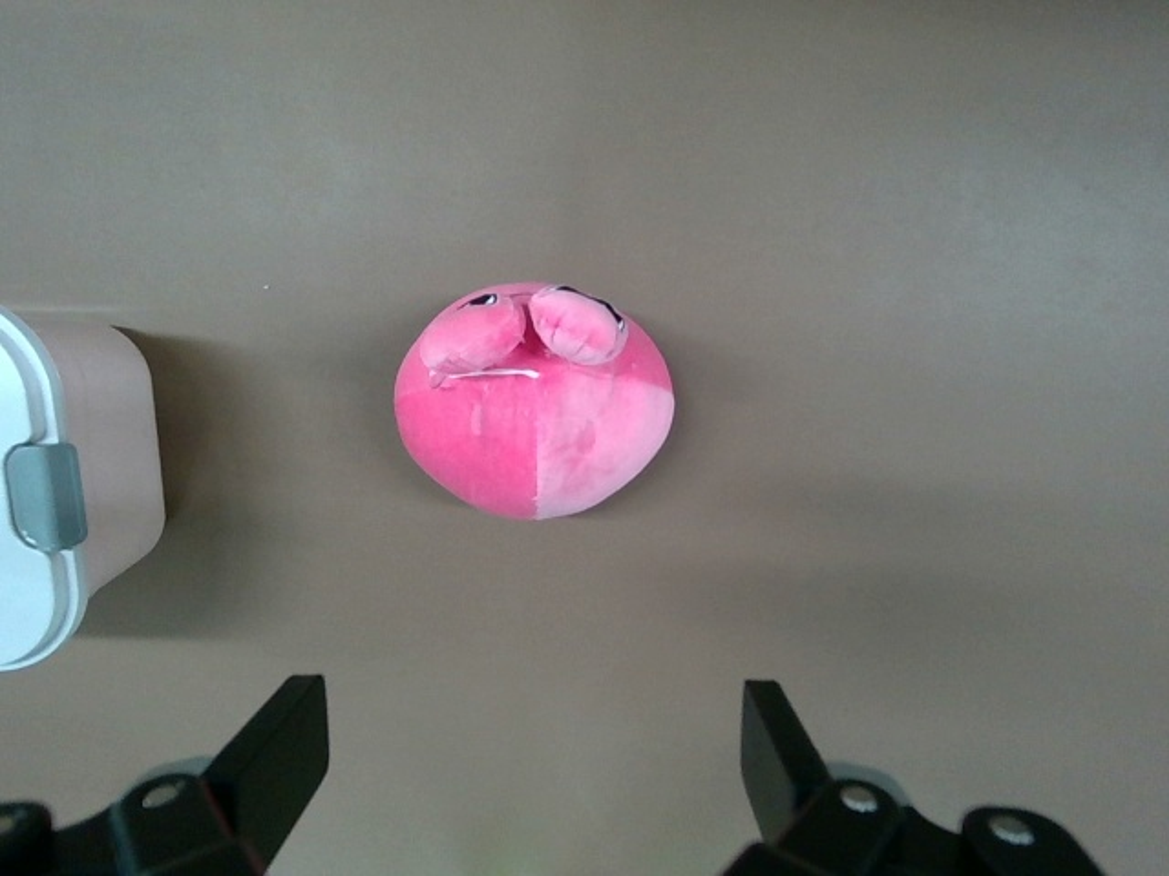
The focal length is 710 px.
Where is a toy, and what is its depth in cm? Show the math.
Position in the image: (536, 404)
Endpoints: (430, 323), (635, 477)
Apparent size = √((635 - 430)² + (477 - 323)²) = 256 px
True size ≈ 15.7 cm
Distance = focal length × true size / apparent size = 710 × 15.7 / 256 = 43.5 cm
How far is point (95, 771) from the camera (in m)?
0.63
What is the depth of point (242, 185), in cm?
52.3
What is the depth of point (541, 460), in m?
0.41
